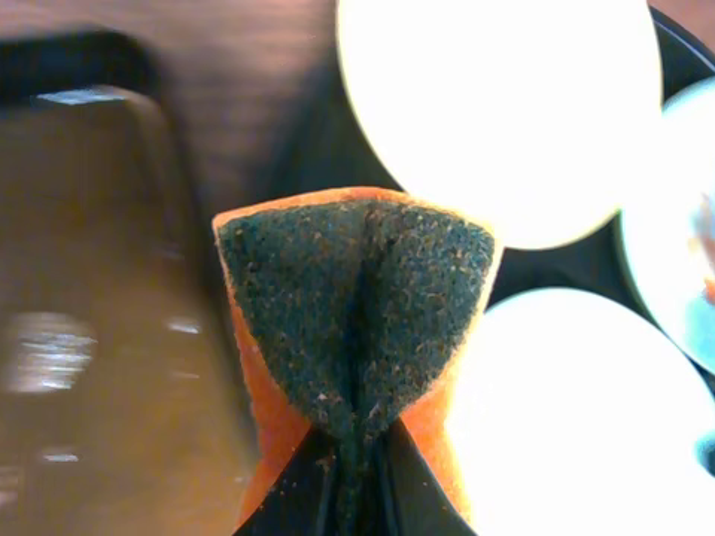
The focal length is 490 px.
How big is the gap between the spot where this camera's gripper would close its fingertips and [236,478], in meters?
0.140

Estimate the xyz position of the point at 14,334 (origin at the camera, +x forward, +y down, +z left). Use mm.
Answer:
(194, 27, 140)

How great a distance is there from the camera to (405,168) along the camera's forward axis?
235mm

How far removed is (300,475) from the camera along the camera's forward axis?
6.7 centimetres

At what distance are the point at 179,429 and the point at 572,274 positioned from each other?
22.1 centimetres

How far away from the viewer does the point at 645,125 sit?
274 millimetres

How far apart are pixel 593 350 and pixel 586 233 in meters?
0.063

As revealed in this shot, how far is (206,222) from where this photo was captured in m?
0.223

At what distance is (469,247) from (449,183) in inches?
6.66

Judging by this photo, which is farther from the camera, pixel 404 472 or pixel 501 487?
pixel 501 487

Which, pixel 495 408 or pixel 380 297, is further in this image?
pixel 495 408

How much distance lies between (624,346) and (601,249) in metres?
0.058

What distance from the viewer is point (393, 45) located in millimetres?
237

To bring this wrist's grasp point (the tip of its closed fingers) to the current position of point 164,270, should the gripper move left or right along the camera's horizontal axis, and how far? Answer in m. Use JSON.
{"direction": "left", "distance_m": 0.084}

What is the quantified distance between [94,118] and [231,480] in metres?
0.172

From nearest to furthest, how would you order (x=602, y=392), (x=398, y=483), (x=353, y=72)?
(x=398, y=483) < (x=353, y=72) < (x=602, y=392)

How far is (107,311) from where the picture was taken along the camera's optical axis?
0.675 feet

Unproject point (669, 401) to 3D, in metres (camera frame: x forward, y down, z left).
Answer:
(0.264, 0.073, -0.171)

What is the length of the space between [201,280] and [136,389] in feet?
0.176

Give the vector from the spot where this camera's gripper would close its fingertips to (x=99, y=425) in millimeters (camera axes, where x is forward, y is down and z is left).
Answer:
(103, 31, 106)

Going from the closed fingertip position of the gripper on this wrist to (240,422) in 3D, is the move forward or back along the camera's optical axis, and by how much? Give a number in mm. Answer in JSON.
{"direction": "forward", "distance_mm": 120}

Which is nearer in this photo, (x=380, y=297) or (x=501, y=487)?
(x=380, y=297)

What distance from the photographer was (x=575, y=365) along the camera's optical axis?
10.09 inches

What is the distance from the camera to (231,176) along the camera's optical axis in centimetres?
22.9

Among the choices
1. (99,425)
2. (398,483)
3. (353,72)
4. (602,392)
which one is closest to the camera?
(398,483)

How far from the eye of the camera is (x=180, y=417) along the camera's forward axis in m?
0.208

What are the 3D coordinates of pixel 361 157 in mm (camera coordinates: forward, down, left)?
(248, -57, -2)
